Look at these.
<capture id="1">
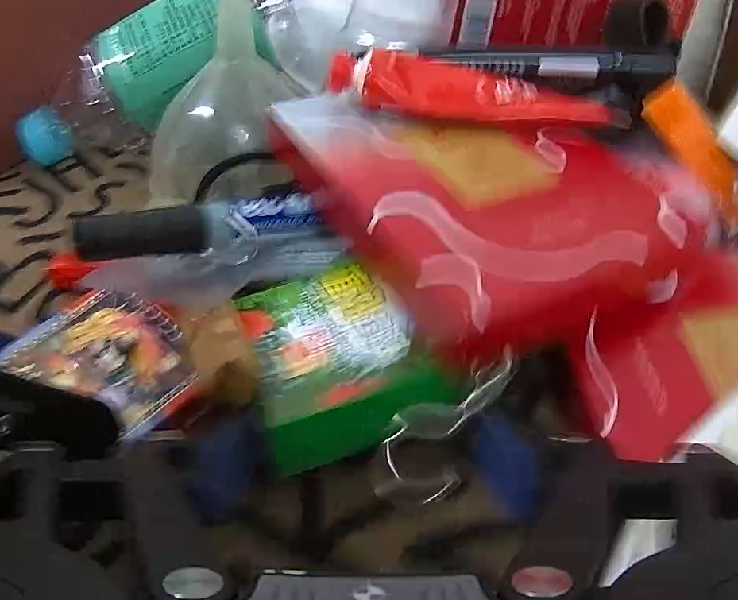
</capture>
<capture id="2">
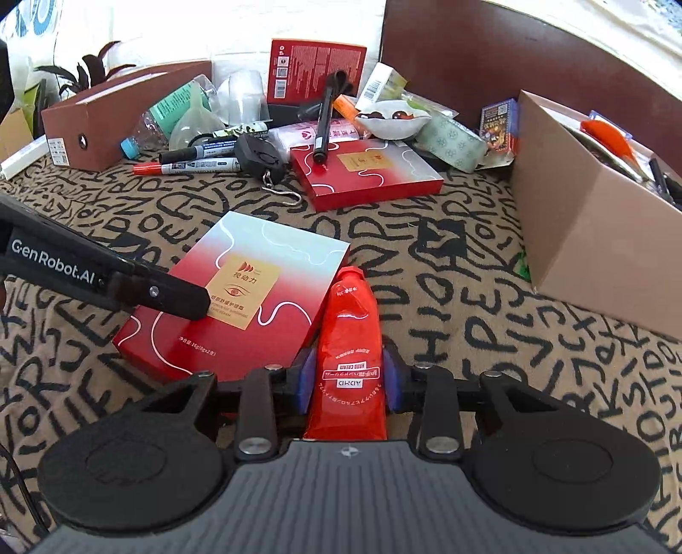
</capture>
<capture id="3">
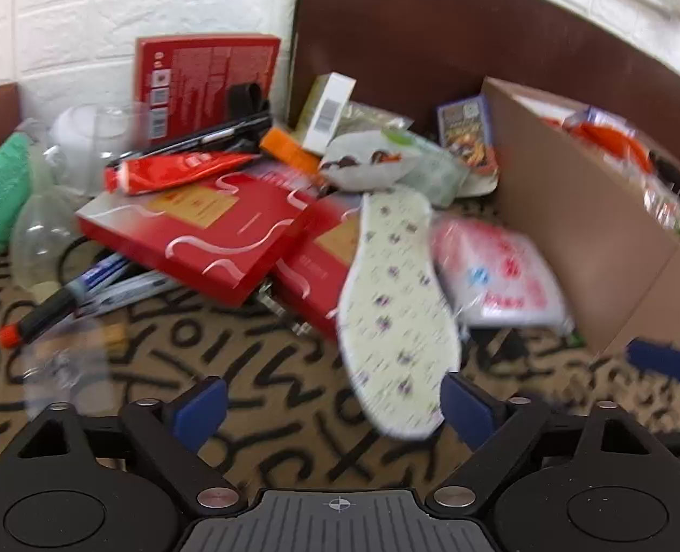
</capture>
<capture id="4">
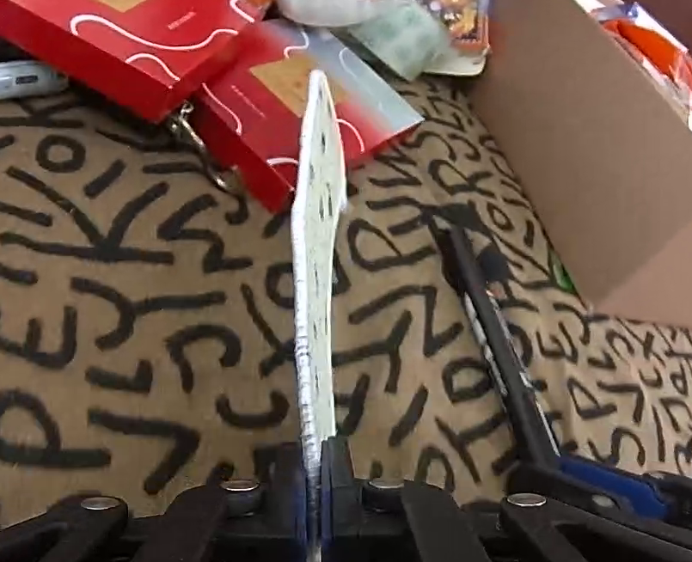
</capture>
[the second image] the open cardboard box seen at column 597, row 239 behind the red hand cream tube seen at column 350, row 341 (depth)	0.039 meters
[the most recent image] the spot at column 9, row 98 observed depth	0.244 meters
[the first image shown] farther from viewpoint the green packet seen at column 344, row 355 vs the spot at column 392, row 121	the spot at column 392, row 121
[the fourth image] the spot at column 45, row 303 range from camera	0.192 meters
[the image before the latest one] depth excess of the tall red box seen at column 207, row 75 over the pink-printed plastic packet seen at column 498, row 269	0.052 meters
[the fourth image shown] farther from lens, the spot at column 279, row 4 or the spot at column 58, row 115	the spot at column 279, row 4
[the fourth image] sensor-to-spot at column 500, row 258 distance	0.339 meters
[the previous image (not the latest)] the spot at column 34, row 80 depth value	0.312 meters
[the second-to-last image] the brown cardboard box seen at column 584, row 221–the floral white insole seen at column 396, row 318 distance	0.175 meters
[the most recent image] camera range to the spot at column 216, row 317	0.225 meters
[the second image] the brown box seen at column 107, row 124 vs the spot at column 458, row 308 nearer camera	the spot at column 458, row 308
